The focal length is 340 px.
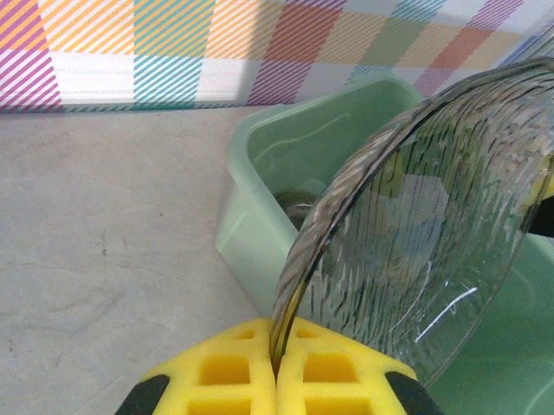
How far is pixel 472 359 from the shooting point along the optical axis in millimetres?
384

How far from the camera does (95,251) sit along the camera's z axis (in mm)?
369

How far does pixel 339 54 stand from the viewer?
529 mm

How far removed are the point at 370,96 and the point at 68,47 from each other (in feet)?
1.118

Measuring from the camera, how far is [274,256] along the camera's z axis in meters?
0.282

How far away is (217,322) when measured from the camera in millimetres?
380

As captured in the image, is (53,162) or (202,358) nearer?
(202,358)

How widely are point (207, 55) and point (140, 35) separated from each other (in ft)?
0.287

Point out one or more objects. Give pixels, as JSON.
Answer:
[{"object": "plate", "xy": [415, 242]}]

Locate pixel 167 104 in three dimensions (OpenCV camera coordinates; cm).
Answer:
(-15.4, -15.4, 49.8)

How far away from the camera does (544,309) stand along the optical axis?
0.354 meters

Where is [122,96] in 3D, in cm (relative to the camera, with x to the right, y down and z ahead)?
(-20.3, -15.2, 45.8)

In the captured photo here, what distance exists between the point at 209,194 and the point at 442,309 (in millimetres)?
328

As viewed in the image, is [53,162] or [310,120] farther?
[53,162]

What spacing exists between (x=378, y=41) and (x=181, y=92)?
31.7cm

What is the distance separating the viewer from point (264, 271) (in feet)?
1.055

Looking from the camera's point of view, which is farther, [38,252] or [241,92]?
[241,92]

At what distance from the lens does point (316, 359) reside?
7.0cm
